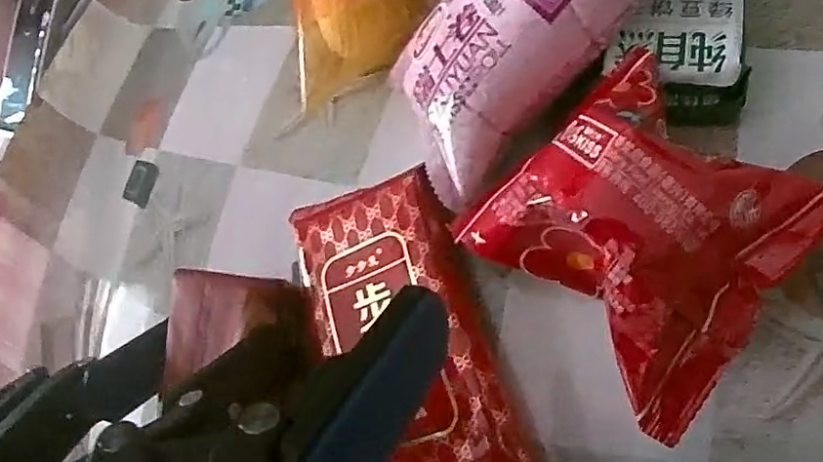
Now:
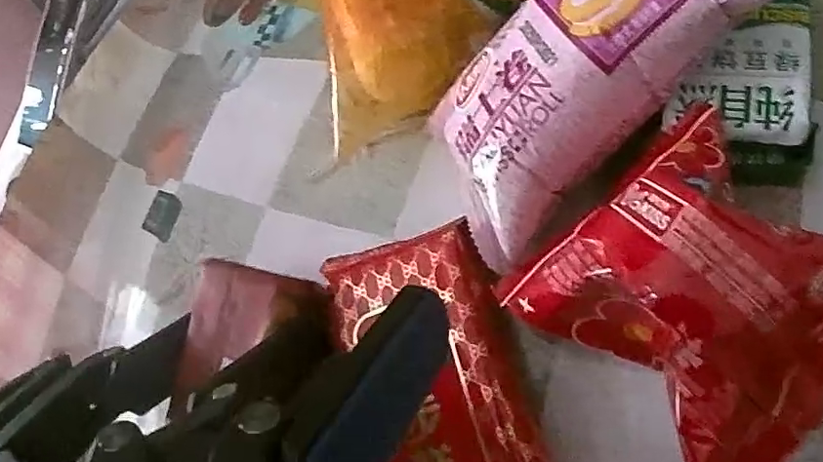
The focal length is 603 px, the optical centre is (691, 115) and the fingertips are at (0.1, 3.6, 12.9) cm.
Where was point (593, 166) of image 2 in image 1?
[538, 108]
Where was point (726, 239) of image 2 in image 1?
[651, 163]
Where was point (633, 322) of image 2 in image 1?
[575, 251]
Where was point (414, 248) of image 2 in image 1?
[377, 193]
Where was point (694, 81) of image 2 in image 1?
[633, 28]
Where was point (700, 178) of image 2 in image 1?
[630, 112]
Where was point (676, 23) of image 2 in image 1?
out of view
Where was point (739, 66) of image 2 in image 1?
[675, 14]
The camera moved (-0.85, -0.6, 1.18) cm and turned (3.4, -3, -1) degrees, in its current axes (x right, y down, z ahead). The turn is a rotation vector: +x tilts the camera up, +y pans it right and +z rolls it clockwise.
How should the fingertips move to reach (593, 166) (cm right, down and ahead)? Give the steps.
Same point in image 1: (538, 108)
Lens distortion: small
With the camera's turn undone = (538, 108) rotated by (-3.4, 3, 1) degrees = (571, 141)
Disparity in y = 141 − 166 = -25 px
Pixels from centre = 141 − 115 = 26 px
Depth = (focal length × move down − pixels from centre × move ahead) / disparity = (603 × (-0.6) − 26 × 1.18) / (-25) = (-361.8 − 30.68) / (-25) = -392.48 / (-25) = 15.7 cm
Right of the camera = (x − centre x) × depth / focal length = (593 − 691) × 15.7 / 603 = -2.6 cm
Down from the camera = (y − centre y) × depth / focal length = (166 − 115) × 15.7 / 603 = 1.3 cm
Offset = (right, down, depth) − fingertips = (-2.6, 1.3, 15.7) − (0.1, 3.6, 12.9) = (-2.7, -2.3, 2.8) cm
Is that point where the fingertips would close? no
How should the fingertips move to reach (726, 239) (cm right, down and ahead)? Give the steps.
Same point in image 1: (651, 163)
Lens distortion: small
With the camera's turn undone = (651, 163) rotated by (-3.4, 3, 1) degrees = (681, 199)
Disparity in x = 681 − 726 = -45 px
Pixels from centre = 681 − 691 = -10 px
Depth = (focal length × move right − pixels from centre × move ahead) / disparity = (603 × (-0.85) − (-10) × 1.18) / (-45) = (-512.55 − (-11.8)) / (-45) = -500.75 / (-45) = 11.1 cm
Right of the camera = (x − centre x) × depth / focal length = (726 − 691) × 11.1 / 603 = 0.6 cm
Down from the camera = (y − centre y) × depth / focal length = (239 − 115) × 11.1 / 603 = 2.3 cm
Offset = (right, down, depth) − fingertips = (0.6, 2.3, 11.1) − (0.1, 3.6, 12.9) = (0.5, -1.3, -1.8) cm
Is that point where the fingertips would close? maybe
